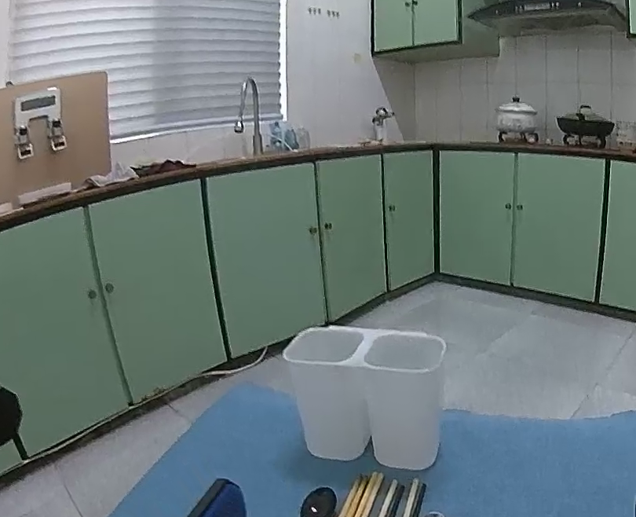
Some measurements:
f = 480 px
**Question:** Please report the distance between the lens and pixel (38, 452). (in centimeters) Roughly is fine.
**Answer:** Roughly 131cm.

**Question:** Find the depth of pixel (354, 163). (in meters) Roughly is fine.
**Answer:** It's about 2.13m away.

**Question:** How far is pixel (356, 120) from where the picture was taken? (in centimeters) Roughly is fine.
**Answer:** Somewhere near 287cm.

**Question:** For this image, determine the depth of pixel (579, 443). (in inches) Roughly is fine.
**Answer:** 17in, roughly.

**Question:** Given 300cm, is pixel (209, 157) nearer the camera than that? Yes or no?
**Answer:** Yes.

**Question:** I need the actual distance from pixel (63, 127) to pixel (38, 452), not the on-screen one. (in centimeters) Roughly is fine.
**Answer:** About 106cm apart.

